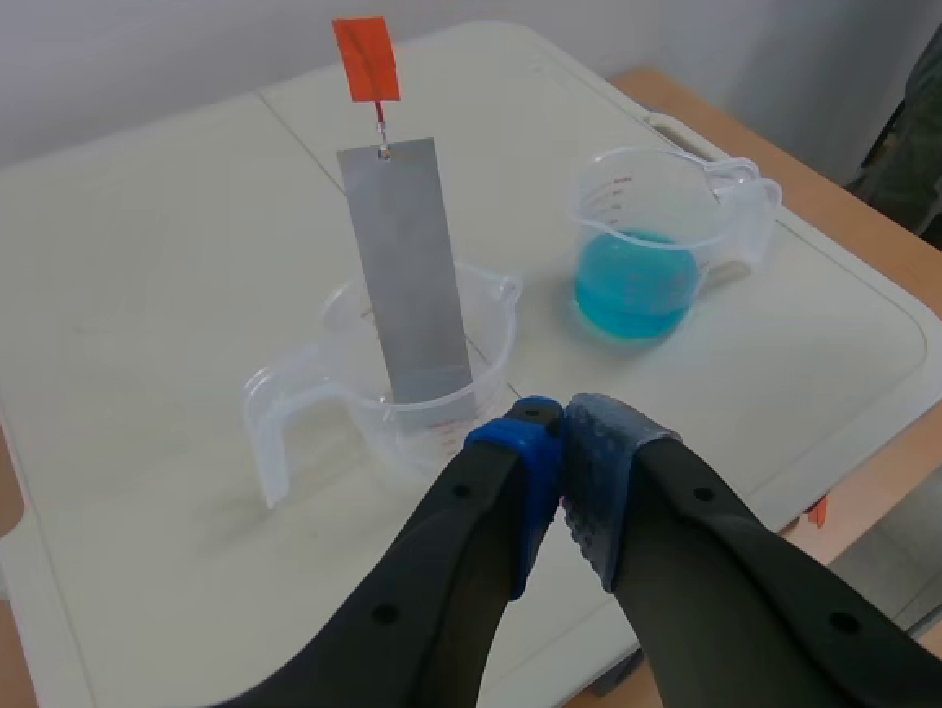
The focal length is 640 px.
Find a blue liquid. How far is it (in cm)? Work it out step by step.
Pixel: (636, 292)
Opposite edges: (577, 277), (690, 301)
Size in pixels = √((690 − 577)² + (301 − 277)²) = 116 px
Real size ≈ 7.0 cm
Distance = focal length × real size ÷ size in pixels = 640 × 7.0 ÷ 116 = 38.6 cm
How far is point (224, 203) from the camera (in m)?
0.47
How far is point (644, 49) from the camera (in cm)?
98.5
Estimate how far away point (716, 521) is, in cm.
8.4
